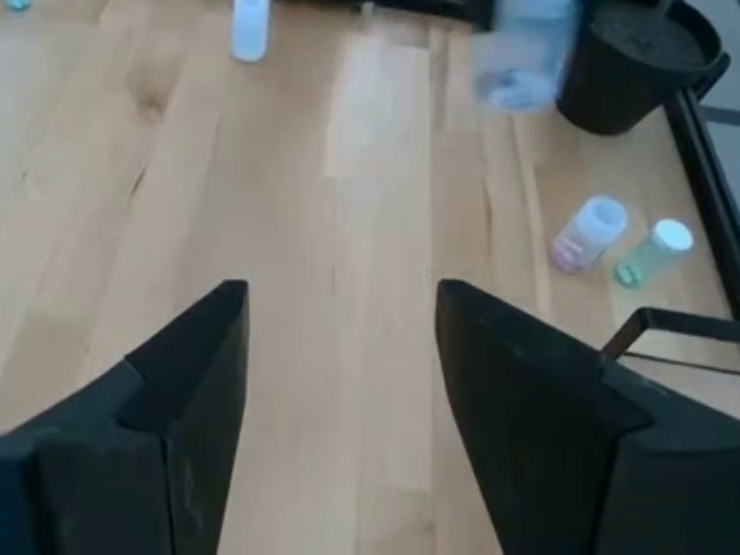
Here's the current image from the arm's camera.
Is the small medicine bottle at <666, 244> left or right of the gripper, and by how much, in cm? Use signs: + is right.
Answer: 26.1
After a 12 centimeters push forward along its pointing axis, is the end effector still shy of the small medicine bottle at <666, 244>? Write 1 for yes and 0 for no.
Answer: 1
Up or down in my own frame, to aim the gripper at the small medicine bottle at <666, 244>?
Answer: down
